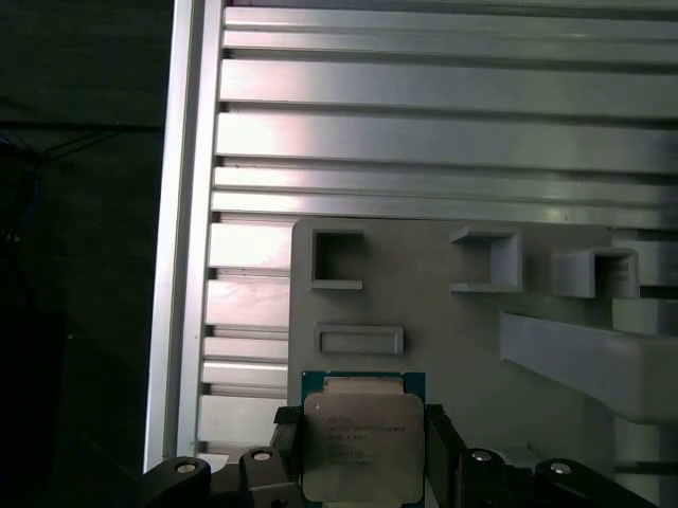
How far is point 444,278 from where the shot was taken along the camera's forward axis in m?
0.282

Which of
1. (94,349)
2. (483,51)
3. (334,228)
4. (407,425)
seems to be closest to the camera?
(407,425)

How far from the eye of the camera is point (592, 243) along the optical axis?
11.16 inches

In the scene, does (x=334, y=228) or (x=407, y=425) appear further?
(x=334, y=228)

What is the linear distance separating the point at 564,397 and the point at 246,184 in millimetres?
260

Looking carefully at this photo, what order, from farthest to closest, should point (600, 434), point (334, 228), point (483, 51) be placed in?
point (483, 51)
point (600, 434)
point (334, 228)

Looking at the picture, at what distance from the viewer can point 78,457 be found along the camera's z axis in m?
1.104

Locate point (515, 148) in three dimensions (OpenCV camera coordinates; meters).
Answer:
(0.125, -0.077, 0.294)

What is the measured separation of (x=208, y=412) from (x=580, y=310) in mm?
261

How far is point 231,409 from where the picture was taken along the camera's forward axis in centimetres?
28.6

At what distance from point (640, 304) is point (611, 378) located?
171mm

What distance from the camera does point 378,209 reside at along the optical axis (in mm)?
293

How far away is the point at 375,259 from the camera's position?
0.930ft

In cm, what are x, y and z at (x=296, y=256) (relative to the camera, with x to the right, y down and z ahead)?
(-2.8, -0.1, 28.7)

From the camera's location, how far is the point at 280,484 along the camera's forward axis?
94 millimetres

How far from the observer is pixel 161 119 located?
3.860 ft

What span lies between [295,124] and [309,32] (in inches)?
2.73

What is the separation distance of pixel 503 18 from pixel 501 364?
0.244 meters

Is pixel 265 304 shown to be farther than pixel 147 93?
No

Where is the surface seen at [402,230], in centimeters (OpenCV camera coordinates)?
(4.4, -1.9, 28.5)

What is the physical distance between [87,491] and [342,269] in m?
1.216

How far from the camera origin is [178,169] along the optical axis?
295mm

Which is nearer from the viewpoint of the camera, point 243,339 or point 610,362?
point 610,362
